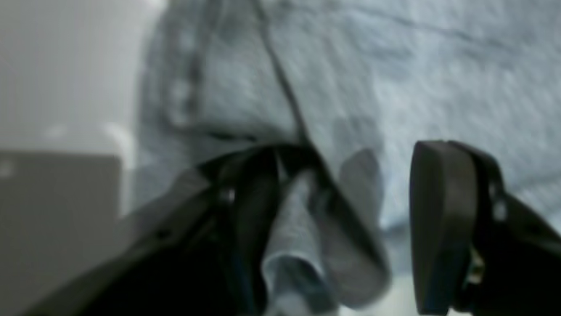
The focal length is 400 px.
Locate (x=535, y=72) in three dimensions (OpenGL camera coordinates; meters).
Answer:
(0.109, 0.038, -0.158)

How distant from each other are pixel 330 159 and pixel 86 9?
7.7 cm

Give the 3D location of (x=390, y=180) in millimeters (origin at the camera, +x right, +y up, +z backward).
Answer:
(41, -8, -143)

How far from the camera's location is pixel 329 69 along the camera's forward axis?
0.431 ft

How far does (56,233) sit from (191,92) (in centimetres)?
5.6

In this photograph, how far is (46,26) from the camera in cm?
11.9

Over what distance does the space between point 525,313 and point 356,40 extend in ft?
0.329

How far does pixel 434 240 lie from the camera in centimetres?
8.3

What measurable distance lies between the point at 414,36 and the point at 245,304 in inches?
4.28

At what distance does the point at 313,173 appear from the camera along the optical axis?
0.422ft

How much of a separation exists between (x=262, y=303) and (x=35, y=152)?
0.075 m

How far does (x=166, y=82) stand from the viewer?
12.4 centimetres

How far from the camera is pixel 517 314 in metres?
0.070

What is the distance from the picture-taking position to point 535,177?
16.0 cm

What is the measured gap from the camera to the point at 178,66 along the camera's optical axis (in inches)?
4.87

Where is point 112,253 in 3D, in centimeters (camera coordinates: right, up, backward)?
(-5.0, -3.0, -12.8)

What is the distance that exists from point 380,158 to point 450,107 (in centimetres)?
3.7

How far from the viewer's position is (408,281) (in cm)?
15.3
